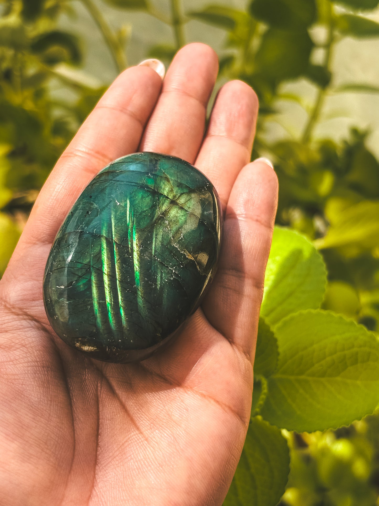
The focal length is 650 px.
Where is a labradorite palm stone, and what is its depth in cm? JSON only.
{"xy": [133, 257], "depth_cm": 20.1}
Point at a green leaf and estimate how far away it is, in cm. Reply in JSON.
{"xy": [292, 276], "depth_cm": 21.8}
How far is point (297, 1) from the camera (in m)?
0.257
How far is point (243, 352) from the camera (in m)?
0.200
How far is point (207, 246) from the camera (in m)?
0.206
